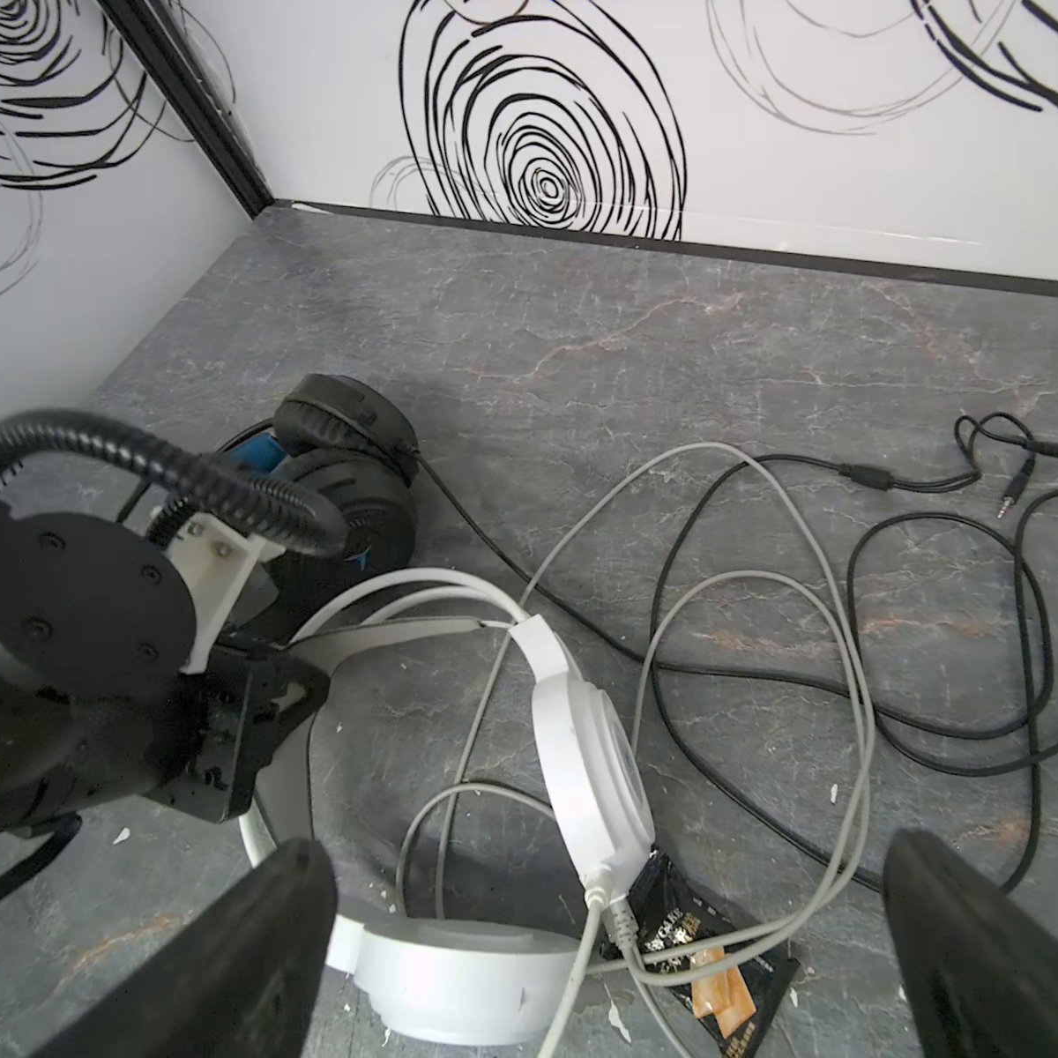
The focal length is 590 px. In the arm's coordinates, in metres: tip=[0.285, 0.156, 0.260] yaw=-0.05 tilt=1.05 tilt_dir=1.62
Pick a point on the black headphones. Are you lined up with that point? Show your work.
Black headphones: pixel (346, 438)
Going straight down, the gripper lands at: (683, 912)
Offset right in the image ~ -0.199 m
Offset up in the image ~ 0.251 m
Image right, in the arm's axes = (cos(yaw), sin(yaw)) = (cos(-0.05), sin(-0.05)) = (0.999, -0.050)
Image up, in the arm's axes = (-sin(yaw), cos(yaw)) = (0.050, 0.999)
Move = offset right * image right + offset up * image up = -0.199 * (0.999, -0.050) + 0.251 * (0.050, 0.999) = (-0.186, 0.261) m
New position = tip + move = (0.285, 0.156) + (-0.186, 0.261) = (0.099, 0.417) m
Length of the move = sqrt((-0.186)**2 + 0.261**2) = 0.320 m
Lined up (within 0.02 m)? 0.320 >= 0.02, so no
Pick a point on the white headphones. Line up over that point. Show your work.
White headphones: pixel (458, 982)
Going straight down, the gripper lands at: (683, 912)
Offset right in the image ~ -0.086 m
Offset up in the image ~ -0.022 m
Image right, in the arm's axes = (cos(yaw), sin(yaw)) = (cos(-0.05), sin(-0.05)) = (0.999, -0.050)
Image up, in the arm's axes = (-sin(yaw), cos(yaw)) = (0.050, 0.999)
Move = offset right * image right + offset up * image up = -0.086 * (0.999, -0.050) + (-0.022) * (0.050, 0.999) = (-0.087, -0.018) m
New position = tip + move = (0.285, 0.156) + (-0.087, -0.018) = (0.198, 0.138) m
Length of the move = sqrt((-0.087)**2 + (-0.018)**2) = 0.089 m
Lined up to begin with (within 0.02 m)? 0.089 >= 0.02, so no
